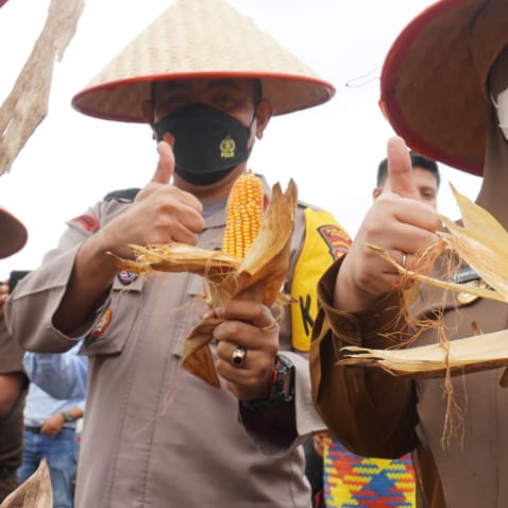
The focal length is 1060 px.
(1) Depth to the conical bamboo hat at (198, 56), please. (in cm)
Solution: 155.9 centimeters or so.
